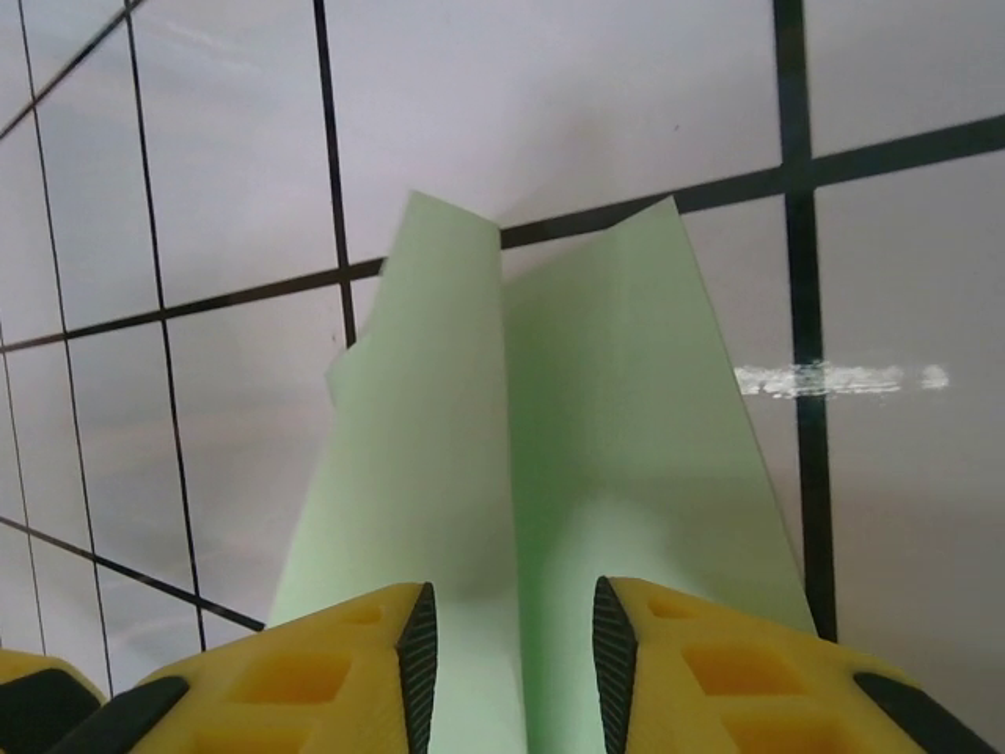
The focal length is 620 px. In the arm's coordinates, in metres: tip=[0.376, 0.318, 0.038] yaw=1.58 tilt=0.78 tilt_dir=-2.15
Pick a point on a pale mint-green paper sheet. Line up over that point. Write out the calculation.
Pale mint-green paper sheet: pixel (639, 479)
Going straight down, the gripper lands at: (597, 567)
Gap right in the picture ≈ 0.008 m
Gap up in the picture ≈ 0.017 m
Picture right, in the arm's axes = (cos(yaw), sin(yaw)) = (cos(1.58), sin(1.58)) = (-0.009, 1.000)
Picture up, in the arm's axes = (-sin(yaw), cos(yaw)) = (-1.000, -0.009)
Move = gap right × picture right + gap up × picture up = 0.008 × (-0.009, 1.000) + 0.017 × (-1.000, -0.009) = (-0.017, 0.008) m
Target = tip + move = (0.376, 0.318) + (-0.017, 0.008) = (0.359, 0.326) m
Distance to move = √((-0.017)² + 0.008²) = 0.019 m
Already lined up (within 0.02 m)? 0.019 < 0.02, so yes
